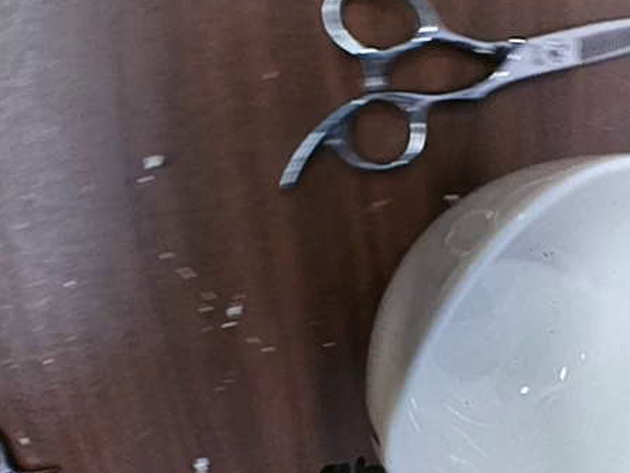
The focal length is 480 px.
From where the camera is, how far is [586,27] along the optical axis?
13.8 cm

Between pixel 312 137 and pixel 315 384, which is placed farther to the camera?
pixel 315 384

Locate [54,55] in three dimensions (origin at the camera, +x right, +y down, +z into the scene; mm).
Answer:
(-72, -49, 112)

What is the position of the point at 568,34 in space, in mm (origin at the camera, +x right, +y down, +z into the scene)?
(86, -69, 137)

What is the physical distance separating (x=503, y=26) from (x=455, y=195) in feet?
0.189

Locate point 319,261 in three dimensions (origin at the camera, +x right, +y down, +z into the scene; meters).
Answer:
(0.001, 0.007, 0.141)

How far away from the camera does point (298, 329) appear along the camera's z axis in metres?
0.145

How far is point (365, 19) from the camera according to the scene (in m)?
0.126

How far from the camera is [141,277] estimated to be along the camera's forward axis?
132mm

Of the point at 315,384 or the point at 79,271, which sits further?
the point at 315,384

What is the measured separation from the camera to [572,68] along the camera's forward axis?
143mm

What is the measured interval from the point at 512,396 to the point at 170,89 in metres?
0.142

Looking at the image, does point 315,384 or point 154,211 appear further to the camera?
point 315,384

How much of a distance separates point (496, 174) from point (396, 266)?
1.74 inches

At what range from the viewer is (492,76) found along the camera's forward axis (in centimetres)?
13.6

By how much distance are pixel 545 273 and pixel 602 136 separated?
0.060 meters

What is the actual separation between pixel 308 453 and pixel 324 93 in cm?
12.0

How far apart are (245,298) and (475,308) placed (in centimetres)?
7.1

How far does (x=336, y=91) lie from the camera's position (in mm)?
130

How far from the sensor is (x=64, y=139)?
11.8cm

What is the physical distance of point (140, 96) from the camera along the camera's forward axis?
4.71 inches
